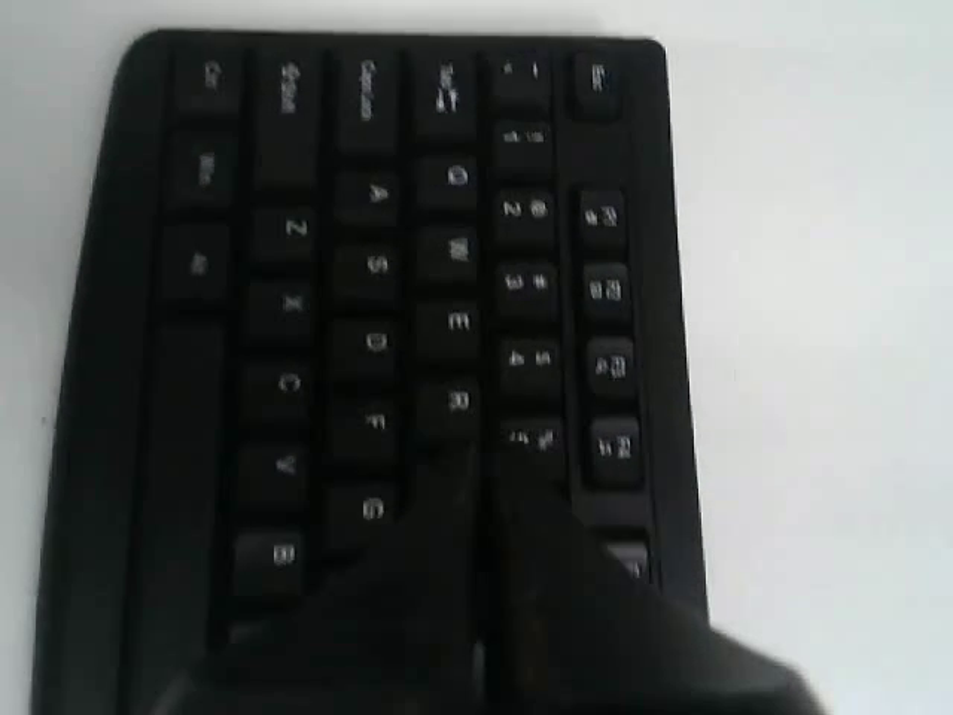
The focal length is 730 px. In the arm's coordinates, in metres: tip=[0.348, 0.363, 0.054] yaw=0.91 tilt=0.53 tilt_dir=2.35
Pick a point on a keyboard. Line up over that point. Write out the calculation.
Keyboard: at (373, 253)
Where the gripper would land: (465, 511)
Error right in the picture ≈ -0.021 m
Error up in the picture ≈ 0.058 m
Picture right, in the arm's axes = (cos(yaw), sin(yaw)) = (cos(0.91), sin(0.91)) = (0.614, 0.790)
Picture up, in the arm's axes = (-sin(yaw), cos(yaw)) = (-0.790, 0.614)
Move = error right * picture right + error up * picture up = -0.021 * (0.614, 0.790) + 0.058 * (-0.790, 0.614) = (-0.059, 0.019) m
New position = tip + move = (0.348, 0.363) + (-0.059, 0.019) = (0.289, 0.382) m
Distance to move = sqrt((-0.059)^2 + 0.019^2) = 0.062 m
Lined up to begin with (within 0.02 m)? 0.062 >= 0.02, so no
